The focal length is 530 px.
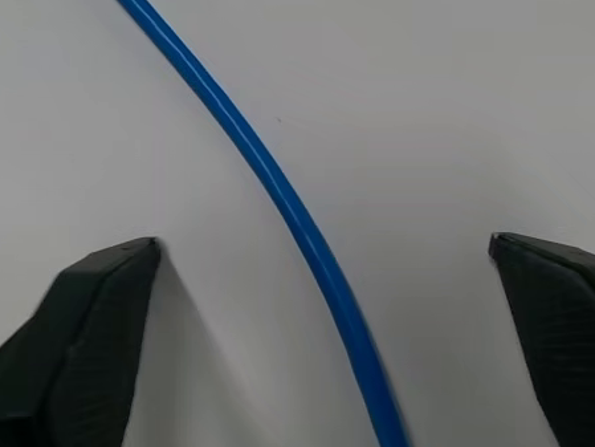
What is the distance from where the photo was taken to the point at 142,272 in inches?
3.39

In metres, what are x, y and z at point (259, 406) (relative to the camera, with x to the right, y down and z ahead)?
(-0.007, 0.035, 0.100)

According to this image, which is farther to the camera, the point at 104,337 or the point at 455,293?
the point at 455,293

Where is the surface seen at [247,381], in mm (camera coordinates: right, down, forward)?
(-10, 30, 101)

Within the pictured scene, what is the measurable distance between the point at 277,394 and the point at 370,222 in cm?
3.8

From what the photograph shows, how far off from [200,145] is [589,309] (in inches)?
2.96

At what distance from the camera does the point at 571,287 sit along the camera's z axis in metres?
0.076

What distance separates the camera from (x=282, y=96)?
0.360ft

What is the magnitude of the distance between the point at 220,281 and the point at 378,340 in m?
0.032

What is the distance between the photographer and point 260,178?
0.106m

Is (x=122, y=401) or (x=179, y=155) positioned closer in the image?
(x=122, y=401)

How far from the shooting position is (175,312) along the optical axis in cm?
10.2

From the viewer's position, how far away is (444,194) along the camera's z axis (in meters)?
0.109

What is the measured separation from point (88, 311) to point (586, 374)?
0.068m

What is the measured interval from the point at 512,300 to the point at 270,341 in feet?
0.144

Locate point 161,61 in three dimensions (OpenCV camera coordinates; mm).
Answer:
(-30, -36, 112)

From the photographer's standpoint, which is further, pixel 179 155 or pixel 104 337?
pixel 179 155

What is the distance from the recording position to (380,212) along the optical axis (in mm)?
106

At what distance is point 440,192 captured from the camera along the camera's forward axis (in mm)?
109

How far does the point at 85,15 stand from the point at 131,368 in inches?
3.18

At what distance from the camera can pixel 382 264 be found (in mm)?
103
